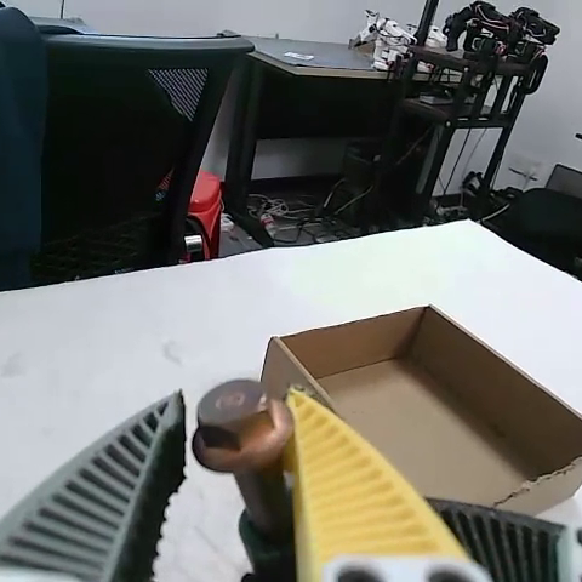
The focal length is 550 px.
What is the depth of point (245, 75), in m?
2.608
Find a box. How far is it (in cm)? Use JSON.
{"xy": [466, 424], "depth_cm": 39.1}
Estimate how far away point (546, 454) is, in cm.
36.2
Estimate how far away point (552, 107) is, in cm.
256.2
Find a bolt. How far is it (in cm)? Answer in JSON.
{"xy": [244, 427], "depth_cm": 11.0}
